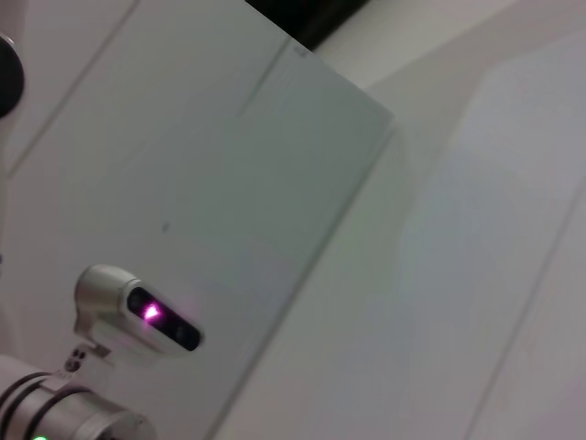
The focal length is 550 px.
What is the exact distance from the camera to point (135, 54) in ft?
3.94

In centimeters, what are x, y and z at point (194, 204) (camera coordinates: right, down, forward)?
(-23.3, -3.8, 123.5)

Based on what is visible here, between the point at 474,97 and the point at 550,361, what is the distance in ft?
1.89

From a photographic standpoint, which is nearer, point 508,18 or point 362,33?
point 508,18

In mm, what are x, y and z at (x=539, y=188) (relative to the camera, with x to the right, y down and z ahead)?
(330, -46, 767)

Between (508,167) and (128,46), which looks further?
(128,46)

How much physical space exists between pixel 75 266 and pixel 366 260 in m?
0.61

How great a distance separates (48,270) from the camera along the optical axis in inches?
45.90

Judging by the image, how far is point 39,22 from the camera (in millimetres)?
1157

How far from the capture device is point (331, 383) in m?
0.95

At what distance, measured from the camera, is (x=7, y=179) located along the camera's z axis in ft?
3.78

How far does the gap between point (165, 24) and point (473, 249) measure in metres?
0.82

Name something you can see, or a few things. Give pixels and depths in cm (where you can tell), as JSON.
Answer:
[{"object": "pale table", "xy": [276, 230], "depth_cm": 128.1}, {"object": "magenta light", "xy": [153, 312]}]

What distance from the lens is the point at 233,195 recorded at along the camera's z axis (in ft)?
4.12

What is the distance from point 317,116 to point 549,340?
81.0cm

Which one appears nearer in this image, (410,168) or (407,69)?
(410,168)

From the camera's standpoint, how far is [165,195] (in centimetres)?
121.9

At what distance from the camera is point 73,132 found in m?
1.18
